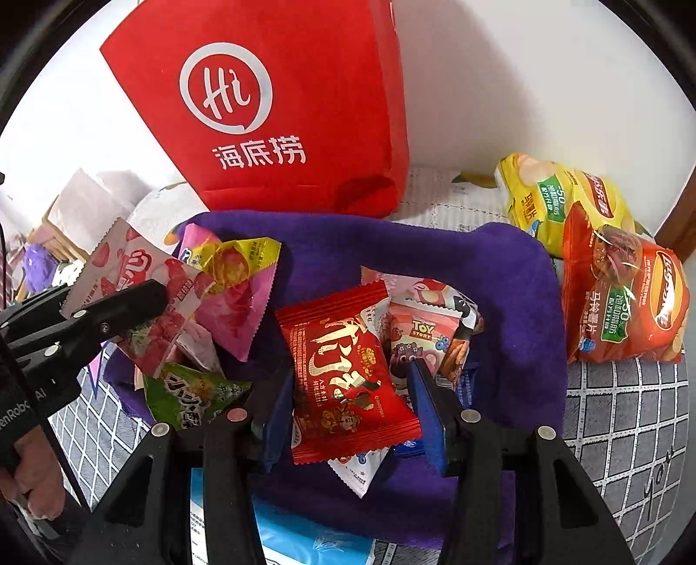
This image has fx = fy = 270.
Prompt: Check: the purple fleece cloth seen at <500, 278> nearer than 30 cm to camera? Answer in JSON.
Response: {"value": true}

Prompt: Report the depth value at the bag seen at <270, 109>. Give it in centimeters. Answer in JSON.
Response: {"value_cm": 14.6}

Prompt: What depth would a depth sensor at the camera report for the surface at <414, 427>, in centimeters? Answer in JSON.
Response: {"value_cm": 9.0}

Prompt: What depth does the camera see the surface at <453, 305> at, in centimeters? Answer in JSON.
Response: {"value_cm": 13.3}

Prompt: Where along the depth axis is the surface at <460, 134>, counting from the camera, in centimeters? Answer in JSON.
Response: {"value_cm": 24.0}

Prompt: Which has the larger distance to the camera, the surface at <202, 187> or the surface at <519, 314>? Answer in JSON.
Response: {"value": "surface at <202, 187>"}

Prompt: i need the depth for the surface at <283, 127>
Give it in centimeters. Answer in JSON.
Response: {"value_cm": 16.1}

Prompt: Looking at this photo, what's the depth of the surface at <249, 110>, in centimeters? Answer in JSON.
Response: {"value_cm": 14.8}

